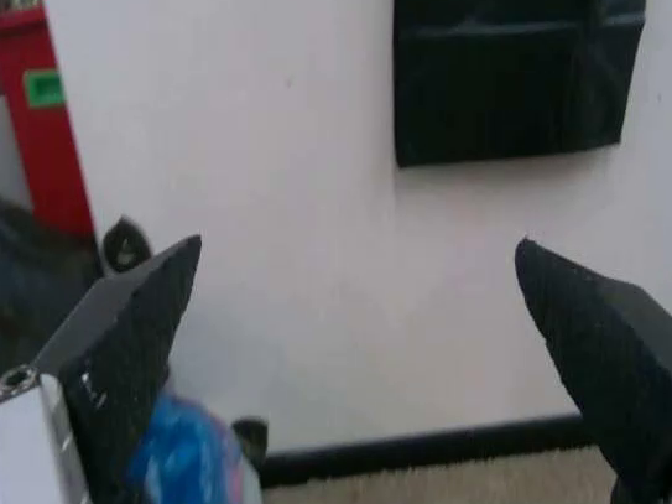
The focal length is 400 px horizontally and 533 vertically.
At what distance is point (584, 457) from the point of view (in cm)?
70.4

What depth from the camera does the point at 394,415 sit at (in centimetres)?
67.1

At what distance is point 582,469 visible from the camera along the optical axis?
0.686m

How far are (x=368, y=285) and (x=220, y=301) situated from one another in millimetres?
219

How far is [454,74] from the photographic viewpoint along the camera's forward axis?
49.5 cm

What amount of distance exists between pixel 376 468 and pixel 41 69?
0.726m

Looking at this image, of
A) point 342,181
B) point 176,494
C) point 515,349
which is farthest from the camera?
point 515,349

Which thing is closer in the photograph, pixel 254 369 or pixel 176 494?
pixel 176 494

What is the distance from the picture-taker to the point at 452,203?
1.874ft

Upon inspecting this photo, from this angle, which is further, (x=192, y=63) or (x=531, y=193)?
(x=531, y=193)

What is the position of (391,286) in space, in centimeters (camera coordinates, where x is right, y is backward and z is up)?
(8.3, -60.2, -3.9)

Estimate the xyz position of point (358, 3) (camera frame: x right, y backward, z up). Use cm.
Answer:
(2.7, -48.3, 22.6)

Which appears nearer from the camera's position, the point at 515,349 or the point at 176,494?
the point at 176,494

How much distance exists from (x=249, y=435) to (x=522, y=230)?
48.8cm

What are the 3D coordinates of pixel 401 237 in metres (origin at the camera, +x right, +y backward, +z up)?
(0.094, -0.580, 0.016)

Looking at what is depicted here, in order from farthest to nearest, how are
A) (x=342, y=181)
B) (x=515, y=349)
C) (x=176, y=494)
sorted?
(x=515, y=349)
(x=342, y=181)
(x=176, y=494)

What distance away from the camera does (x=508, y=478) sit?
680 millimetres

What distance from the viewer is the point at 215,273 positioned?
57.1 centimetres

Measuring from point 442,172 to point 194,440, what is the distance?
418 millimetres

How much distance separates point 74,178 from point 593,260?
0.830 metres

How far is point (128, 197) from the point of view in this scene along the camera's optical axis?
1.737 ft

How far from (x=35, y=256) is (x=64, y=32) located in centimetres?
20.4

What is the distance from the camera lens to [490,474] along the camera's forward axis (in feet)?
2.250
